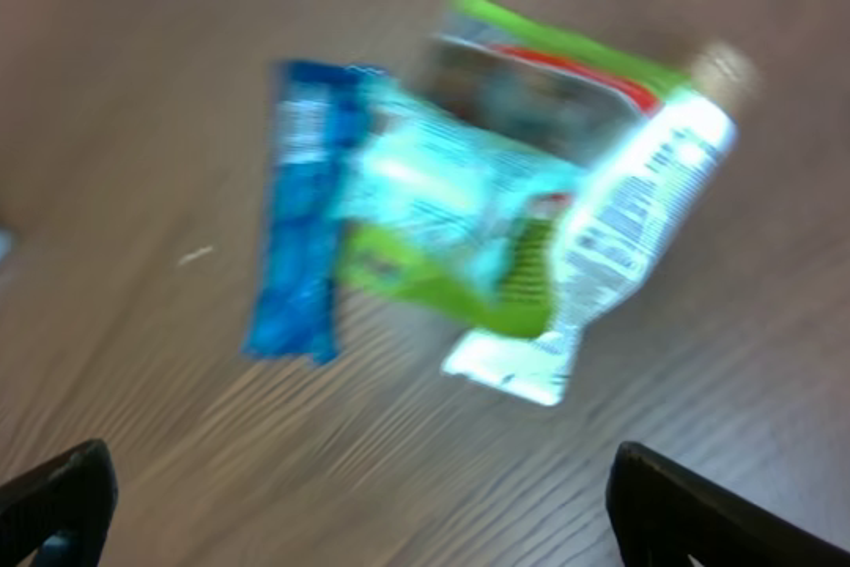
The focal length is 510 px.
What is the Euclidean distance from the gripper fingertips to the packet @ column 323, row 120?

0.25 m

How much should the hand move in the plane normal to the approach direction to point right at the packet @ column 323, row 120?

0.02 m left; 0.03 m up

